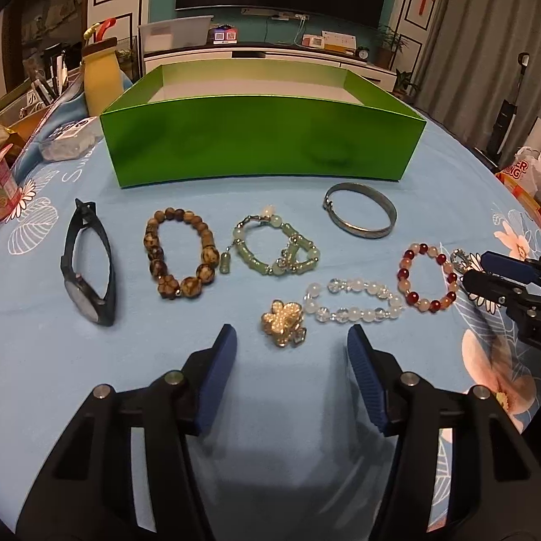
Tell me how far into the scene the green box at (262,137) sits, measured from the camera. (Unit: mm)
179 millimeters
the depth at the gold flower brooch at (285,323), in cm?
12.2 centimeters
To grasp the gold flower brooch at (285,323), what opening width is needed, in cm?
2.1 centimeters
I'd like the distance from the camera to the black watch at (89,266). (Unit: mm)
134 millimeters
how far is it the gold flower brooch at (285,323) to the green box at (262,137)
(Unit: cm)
13.9 centimeters
